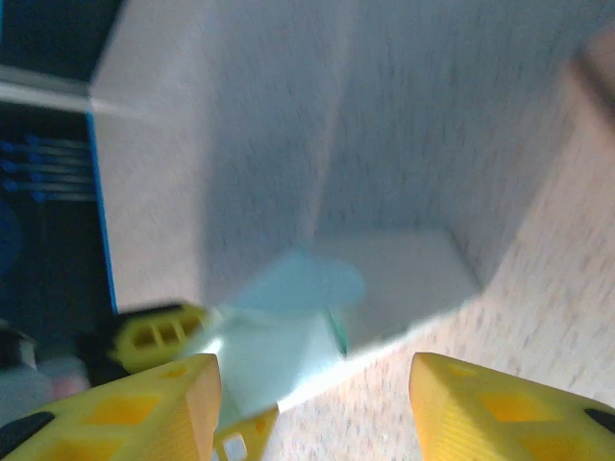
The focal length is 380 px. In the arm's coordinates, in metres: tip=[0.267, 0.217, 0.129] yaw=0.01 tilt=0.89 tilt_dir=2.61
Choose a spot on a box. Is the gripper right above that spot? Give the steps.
Box: pixel (404, 279)
Going straight down, the gripper lands at: (506, 296)
Gap right in the image: about -0.020 m
Gap up in the image: about 0.013 m
Image right, in the arm's axes = (cos(yaw), sin(yaw)) = (cos(0.01), sin(0.01)) = (1.000, 0.010)
Image up, in the arm's axes = (-sin(yaw), cos(yaw)) = (-0.010, 1.000)
Move = gap right * image right + gap up * image up = -0.020 * (1.000, 0.010) + 0.013 * (-0.010, 1.000) = (-0.020, 0.013) m
Goal = tip + move = (0.267, 0.217) + (-0.020, 0.013) = (0.247, 0.230) m
Distance to move = sqrt((-0.020)^2 + 0.013^2) = 0.024 m
Lined up (within 0.02 m)? 0.024 >= 0.02, so no
